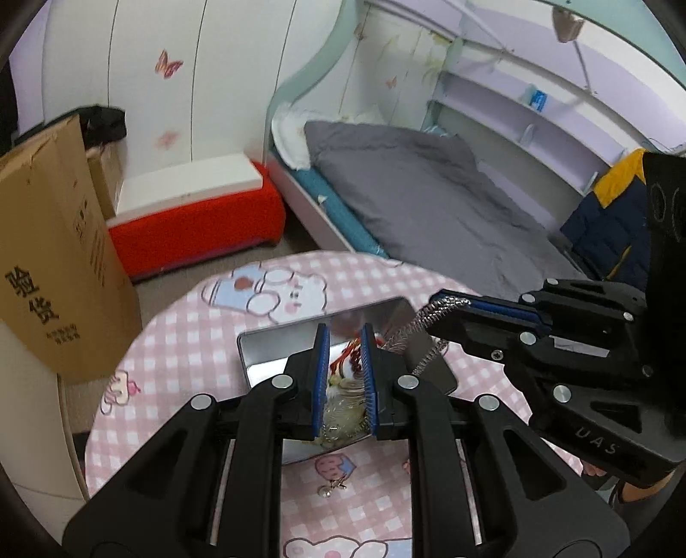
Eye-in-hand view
**Question:** I need to know: is the small earring at (330, 489) over 30 cm from the camera? (Y/N)
**Answer:** N

**Question:** Check which of the pink checked cloth at (180, 344) and the grey duvet at (429, 202) is farther from the camera.
**Answer:** the grey duvet

**Question:** Which is farther out, the shiny metal tin at (275, 348) or point (454, 171)?
**Answer:** point (454, 171)

